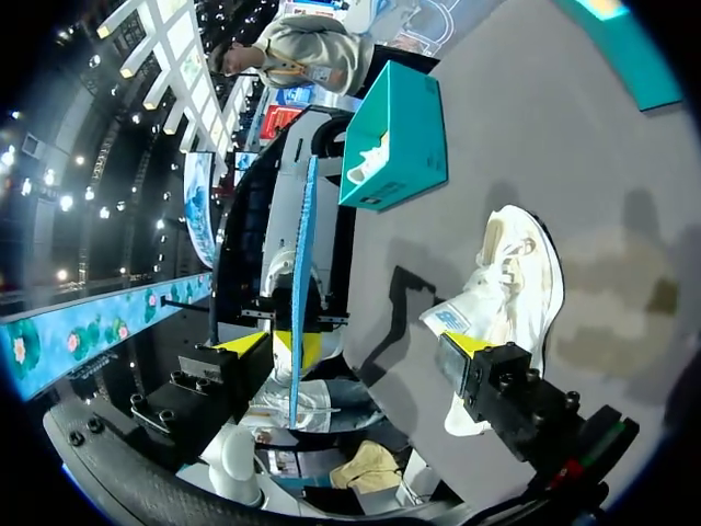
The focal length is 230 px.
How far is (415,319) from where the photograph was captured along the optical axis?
50.5 centimetres

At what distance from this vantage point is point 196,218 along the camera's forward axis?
5.408 metres

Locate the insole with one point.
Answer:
[302, 253]

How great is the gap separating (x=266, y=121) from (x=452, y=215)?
724.5 centimetres

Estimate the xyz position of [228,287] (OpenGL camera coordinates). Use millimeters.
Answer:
(-1479, -409, -2397)

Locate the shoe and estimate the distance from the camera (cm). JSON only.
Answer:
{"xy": [498, 295], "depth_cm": 20.0}

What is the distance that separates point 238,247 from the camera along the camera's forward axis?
7.999ft

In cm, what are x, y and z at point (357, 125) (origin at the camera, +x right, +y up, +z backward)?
(0.6, 43.0, -70.7)

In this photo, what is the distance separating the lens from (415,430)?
0.407 m

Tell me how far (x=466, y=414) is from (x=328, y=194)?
268.3cm

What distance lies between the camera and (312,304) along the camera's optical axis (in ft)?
0.923

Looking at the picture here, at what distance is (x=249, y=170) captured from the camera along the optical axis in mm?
2452

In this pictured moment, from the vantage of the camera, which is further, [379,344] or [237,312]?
[237,312]

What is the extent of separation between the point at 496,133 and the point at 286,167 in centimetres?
261.4

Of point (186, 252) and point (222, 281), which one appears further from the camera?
point (186, 252)

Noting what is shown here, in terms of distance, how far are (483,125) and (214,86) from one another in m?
9.216

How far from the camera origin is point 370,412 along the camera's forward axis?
129.1 centimetres

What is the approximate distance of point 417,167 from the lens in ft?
1.372

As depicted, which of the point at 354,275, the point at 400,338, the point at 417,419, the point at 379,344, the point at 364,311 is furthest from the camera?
the point at 354,275
